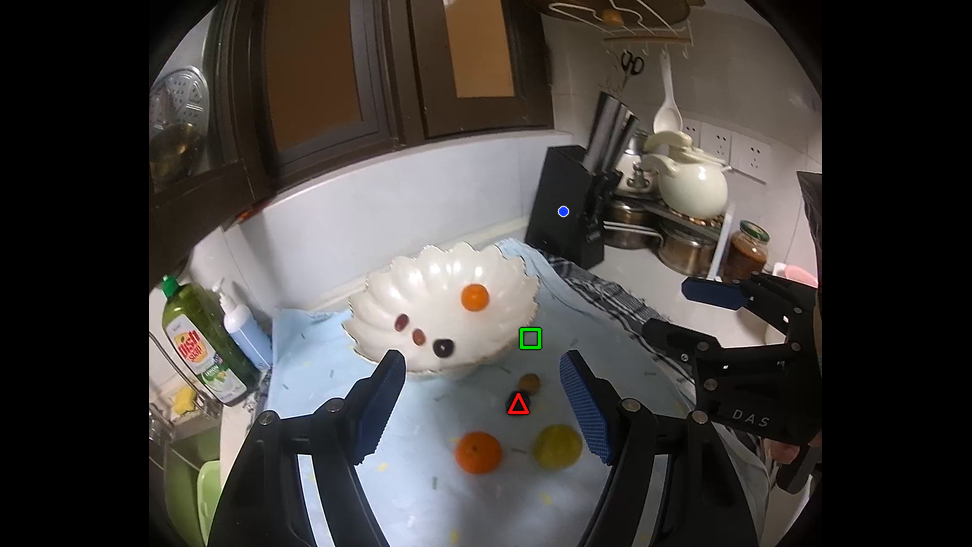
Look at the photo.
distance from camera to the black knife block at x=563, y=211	43.0 cm
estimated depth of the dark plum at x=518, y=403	25.7 cm
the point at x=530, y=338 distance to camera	34.7 cm
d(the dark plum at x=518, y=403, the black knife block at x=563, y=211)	32.9 cm
